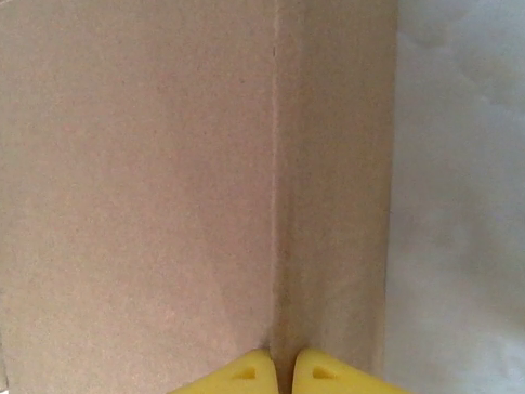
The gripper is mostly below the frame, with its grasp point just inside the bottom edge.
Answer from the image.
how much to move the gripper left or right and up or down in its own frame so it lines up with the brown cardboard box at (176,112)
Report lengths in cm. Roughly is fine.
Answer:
2cm left; 5cm up
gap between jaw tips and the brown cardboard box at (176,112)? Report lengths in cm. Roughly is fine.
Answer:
6cm
